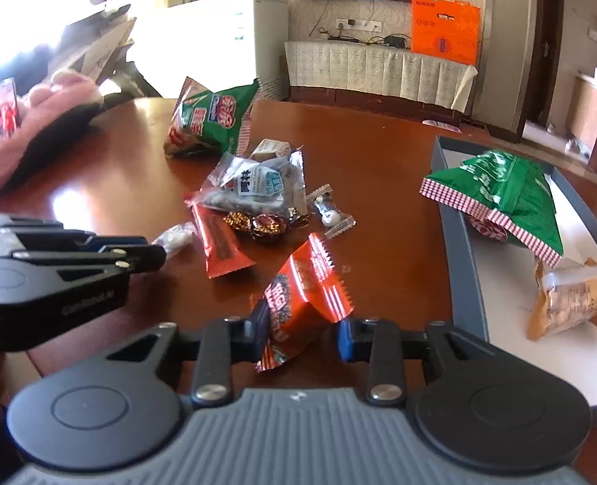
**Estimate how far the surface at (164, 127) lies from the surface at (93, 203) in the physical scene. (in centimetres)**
23.6 centimetres.

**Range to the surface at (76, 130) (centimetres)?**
47.4 centimetres.

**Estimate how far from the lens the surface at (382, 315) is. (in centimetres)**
17.6 centimetres.

